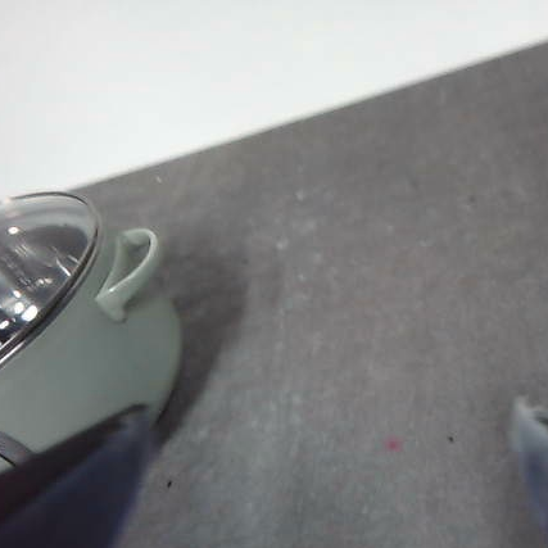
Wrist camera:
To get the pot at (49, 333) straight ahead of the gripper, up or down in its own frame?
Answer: down
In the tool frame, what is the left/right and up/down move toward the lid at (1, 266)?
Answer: 26.9 cm to the left, then 6.4 cm down
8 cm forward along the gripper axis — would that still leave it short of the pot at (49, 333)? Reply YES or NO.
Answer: YES
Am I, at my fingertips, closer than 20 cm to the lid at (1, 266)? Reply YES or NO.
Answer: NO
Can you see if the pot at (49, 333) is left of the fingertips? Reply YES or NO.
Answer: YES
